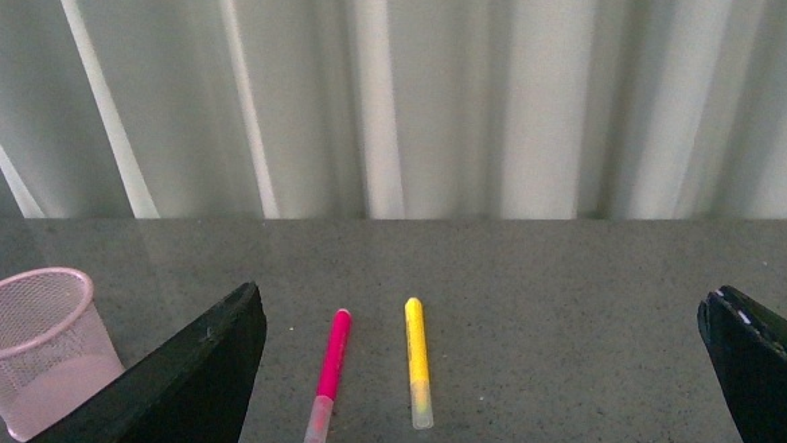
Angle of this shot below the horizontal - 33°
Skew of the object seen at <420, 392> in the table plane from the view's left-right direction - 88°
